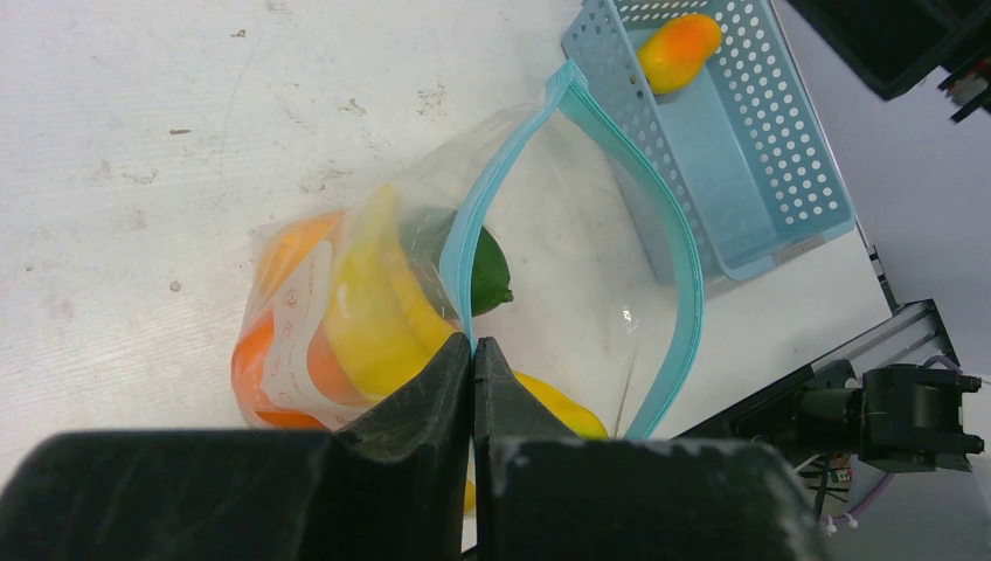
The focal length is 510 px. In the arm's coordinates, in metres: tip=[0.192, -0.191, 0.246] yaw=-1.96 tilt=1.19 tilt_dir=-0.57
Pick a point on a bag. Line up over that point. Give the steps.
Bag: at (586, 268)
Spot straight below the gripper: (349, 388)
Gap right in the picture ≈ 0.200 m
Gap up in the picture ≈ 0.114 m
Picture right, in the arm's axes = (cos(yaw), sin(yaw)) = (cos(-1.96), sin(-1.96)) = (-0.379, -0.925)
Picture up, in the arm's axes = (-sin(yaw), cos(yaw)) = (0.925, -0.379)
Move = gap right × picture right + gap up × picture up = 0.200 × (-0.379, -0.925) + 0.114 × (0.925, -0.379) = (0.030, -0.228) m
New position = tip + move = (0.192, -0.191) + (0.030, -0.228) = (0.222, -0.419) m
Distance to move = √(0.030² + (-0.228)²) = 0.230 m
Lined up before moving (within 0.02 m)? 0.230 ≥ 0.02, so no
